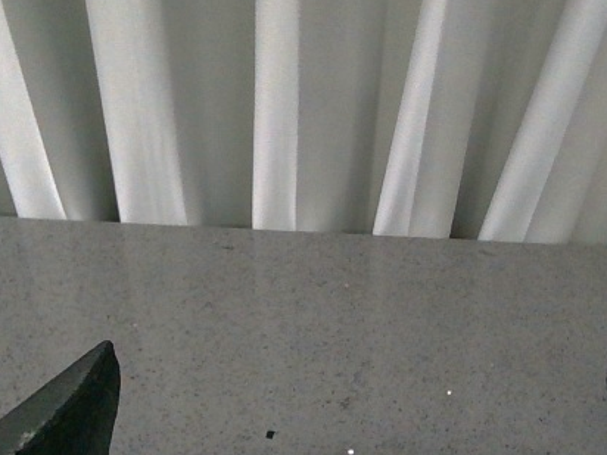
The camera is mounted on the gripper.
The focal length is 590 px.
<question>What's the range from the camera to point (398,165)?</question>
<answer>23.9 inches.</answer>
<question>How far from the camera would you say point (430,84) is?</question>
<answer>21.6 inches.</answer>
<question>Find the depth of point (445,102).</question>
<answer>22.1 inches.</answer>
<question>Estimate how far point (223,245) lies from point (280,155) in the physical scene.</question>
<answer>4.5 inches.</answer>
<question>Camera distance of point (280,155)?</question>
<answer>23.7 inches.</answer>
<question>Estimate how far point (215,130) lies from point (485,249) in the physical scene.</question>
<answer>12.5 inches.</answer>
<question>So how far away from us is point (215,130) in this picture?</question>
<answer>24.5 inches.</answer>
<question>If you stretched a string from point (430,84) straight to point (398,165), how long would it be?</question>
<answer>3.6 inches.</answer>
